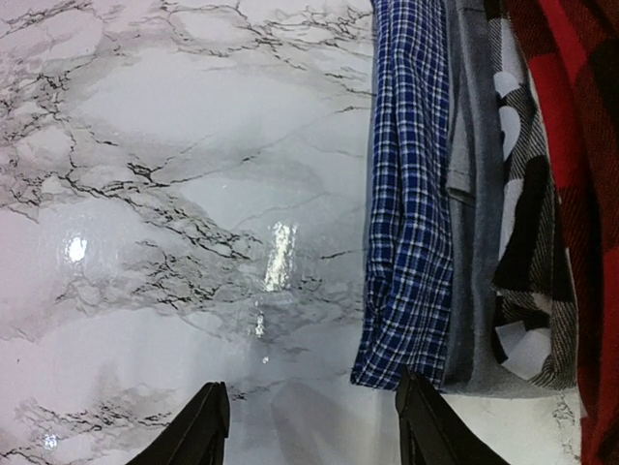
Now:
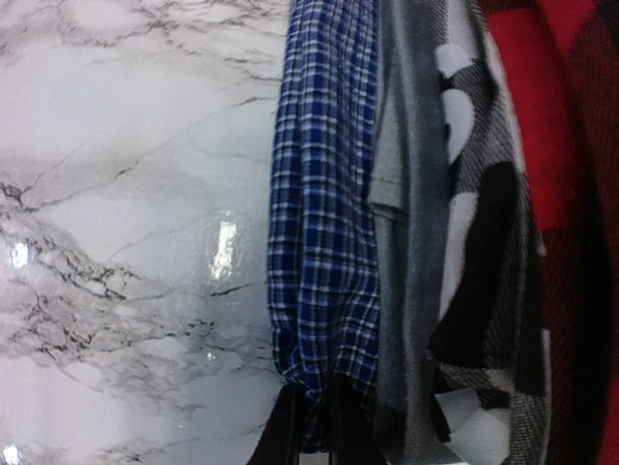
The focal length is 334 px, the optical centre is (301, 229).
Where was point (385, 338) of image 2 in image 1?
[457, 291]
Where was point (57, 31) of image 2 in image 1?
[171, 40]
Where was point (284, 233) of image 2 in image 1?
[384, 207]
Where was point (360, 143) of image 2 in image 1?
[437, 145]
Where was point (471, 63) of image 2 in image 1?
[518, 87]
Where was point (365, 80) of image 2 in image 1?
[439, 97]
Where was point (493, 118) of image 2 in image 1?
[533, 126]
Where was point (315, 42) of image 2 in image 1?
[403, 66]
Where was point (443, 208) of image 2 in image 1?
[500, 192]
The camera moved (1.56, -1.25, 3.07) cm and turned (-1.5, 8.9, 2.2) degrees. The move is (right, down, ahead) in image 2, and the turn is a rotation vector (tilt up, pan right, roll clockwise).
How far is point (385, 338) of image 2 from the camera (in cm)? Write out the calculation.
Match in image 1: (457, 291)
Lens distortion: too large to triangulate
Estimated depth ~ 8.5 cm
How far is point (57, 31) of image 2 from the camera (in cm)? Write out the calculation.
Match in image 1: (171, 40)
Lens distortion: too large to triangulate
Estimated depth ~ 10.8 cm
